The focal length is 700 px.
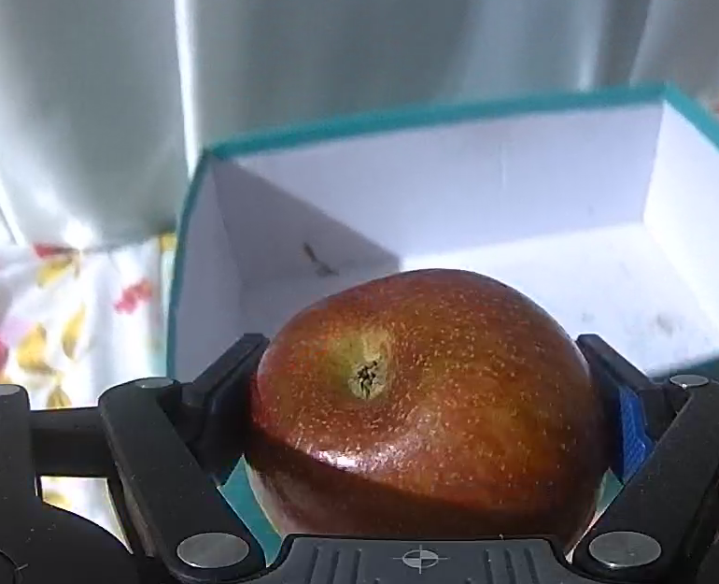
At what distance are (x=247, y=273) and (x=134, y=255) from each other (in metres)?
0.10

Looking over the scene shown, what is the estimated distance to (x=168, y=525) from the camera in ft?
0.23

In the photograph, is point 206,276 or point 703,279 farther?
point 703,279

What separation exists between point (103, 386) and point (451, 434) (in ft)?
1.14

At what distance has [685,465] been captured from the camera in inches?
3.04

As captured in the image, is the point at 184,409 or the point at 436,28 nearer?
the point at 184,409

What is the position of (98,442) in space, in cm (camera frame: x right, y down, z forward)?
(-3.7, 2.3, 9.4)

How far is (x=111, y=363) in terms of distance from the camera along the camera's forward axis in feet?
1.36

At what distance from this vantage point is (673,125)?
0.40 meters

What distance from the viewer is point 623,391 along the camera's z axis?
0.374 feet

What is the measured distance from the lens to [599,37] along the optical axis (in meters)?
0.48

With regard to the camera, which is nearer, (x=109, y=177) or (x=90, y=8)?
(x=90, y=8)

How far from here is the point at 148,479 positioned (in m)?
0.08

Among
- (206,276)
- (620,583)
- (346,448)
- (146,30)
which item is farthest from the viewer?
(146,30)

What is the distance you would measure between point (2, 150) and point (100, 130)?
0.231 feet

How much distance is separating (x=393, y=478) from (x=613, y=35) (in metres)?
0.48

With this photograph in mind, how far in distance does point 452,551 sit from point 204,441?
0.05m

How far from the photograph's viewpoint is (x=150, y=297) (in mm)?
456

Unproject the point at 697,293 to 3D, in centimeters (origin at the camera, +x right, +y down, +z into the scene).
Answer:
(21.2, 0.7, 40.4)

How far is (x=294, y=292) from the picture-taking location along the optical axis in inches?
17.68

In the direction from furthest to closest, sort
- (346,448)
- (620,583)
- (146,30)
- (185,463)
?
(146,30) → (346,448) → (185,463) → (620,583)

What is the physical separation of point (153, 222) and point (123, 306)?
0.07m

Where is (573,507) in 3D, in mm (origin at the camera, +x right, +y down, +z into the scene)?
(33, 35, 104)
